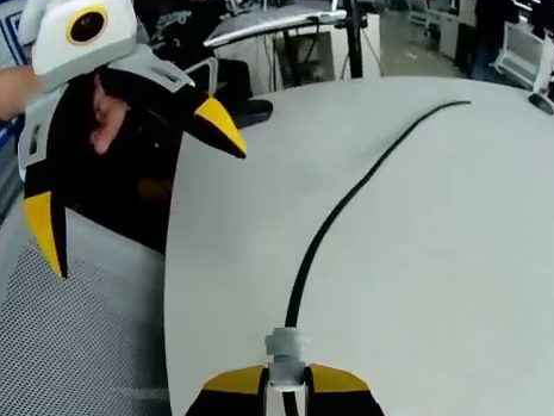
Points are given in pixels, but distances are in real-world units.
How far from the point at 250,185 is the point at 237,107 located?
0.528ft

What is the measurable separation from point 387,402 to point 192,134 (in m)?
0.25

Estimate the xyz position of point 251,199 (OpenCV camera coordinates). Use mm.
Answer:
(-28, -10, 284)

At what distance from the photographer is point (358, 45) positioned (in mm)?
530

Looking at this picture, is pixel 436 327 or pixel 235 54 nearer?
pixel 436 327

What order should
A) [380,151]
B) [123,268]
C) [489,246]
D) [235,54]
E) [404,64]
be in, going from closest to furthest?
[489,246]
[123,268]
[380,151]
[235,54]
[404,64]

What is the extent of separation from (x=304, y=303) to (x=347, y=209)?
0.11 m

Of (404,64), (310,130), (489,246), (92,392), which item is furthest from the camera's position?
(404,64)

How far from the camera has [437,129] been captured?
12.67 inches

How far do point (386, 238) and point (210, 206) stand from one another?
0.20m

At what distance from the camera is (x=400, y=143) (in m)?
0.31

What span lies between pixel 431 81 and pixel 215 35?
0.47 meters

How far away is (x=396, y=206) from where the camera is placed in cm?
24.3

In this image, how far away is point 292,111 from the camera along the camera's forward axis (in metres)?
0.40

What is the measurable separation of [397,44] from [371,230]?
13.896ft

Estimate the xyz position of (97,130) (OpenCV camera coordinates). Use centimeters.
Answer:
(-14.4, -6.9, 16.0)

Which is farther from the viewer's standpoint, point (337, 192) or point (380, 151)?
point (380, 151)

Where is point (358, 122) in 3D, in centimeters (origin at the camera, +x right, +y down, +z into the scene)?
(12.0, -13.2, 35.3)

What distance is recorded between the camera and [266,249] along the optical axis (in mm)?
237

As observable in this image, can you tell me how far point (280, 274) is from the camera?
0.22m

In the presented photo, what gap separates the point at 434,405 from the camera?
11.7cm

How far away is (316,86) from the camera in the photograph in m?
0.46

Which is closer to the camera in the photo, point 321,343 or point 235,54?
point 321,343
